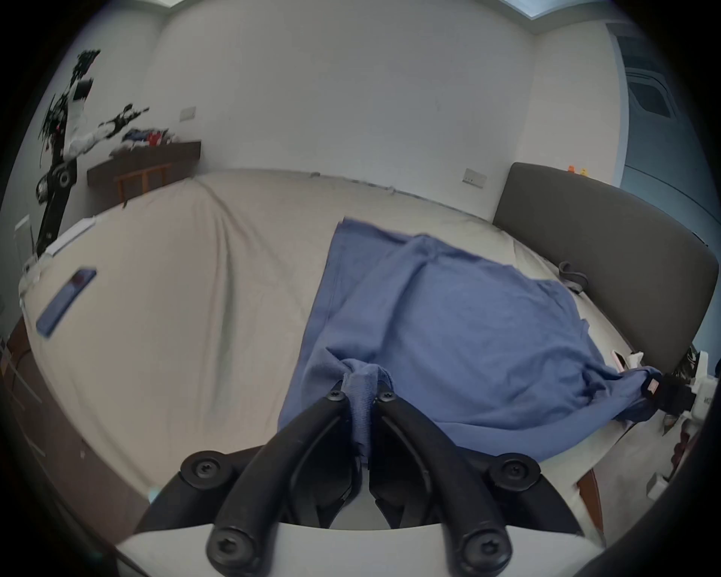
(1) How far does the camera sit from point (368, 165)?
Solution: It's roughly 1214mm from the lens.
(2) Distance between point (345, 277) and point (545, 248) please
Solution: Straight line: 1138mm.
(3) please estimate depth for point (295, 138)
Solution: Around 1100mm.
